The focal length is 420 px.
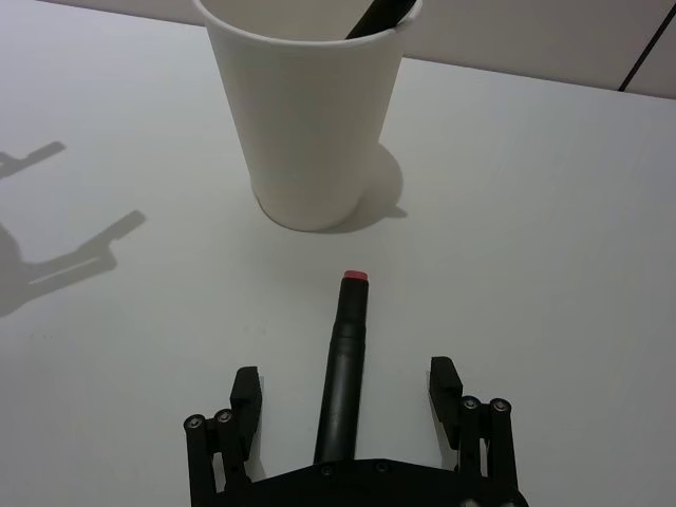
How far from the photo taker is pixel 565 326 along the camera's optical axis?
208 mm

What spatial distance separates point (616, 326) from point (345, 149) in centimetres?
16.4

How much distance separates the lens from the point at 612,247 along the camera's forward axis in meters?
0.242

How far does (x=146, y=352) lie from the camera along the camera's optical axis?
189 mm

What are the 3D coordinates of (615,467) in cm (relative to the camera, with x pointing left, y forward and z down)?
(-11.6, 17.1, 8.9)

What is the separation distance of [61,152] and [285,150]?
0.588ft

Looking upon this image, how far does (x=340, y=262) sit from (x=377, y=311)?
34 millimetres

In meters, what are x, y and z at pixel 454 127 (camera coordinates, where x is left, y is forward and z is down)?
(-0.083, 0.290, -0.089)

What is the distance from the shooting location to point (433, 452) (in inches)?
6.69

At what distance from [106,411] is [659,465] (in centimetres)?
23.3

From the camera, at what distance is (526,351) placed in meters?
0.199

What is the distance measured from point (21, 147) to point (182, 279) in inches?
6.10

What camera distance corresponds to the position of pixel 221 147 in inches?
10.64

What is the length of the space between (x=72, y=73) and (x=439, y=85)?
27.6 centimetres

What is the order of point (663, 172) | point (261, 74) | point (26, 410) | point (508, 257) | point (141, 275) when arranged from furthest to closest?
point (663, 172) → point (508, 257) → point (141, 275) → point (26, 410) → point (261, 74)

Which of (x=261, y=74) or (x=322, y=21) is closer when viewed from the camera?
(x=261, y=74)

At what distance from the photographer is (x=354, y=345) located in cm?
18.2

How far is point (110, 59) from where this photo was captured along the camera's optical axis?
0.319 m

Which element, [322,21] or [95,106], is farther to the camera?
[95,106]

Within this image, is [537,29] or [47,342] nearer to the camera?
[47,342]

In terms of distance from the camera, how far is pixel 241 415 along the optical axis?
0.487ft

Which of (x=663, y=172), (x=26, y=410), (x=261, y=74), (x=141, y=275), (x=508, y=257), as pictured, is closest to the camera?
(x=261, y=74)

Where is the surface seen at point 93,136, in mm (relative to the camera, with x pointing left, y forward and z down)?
(159, 271, -77)
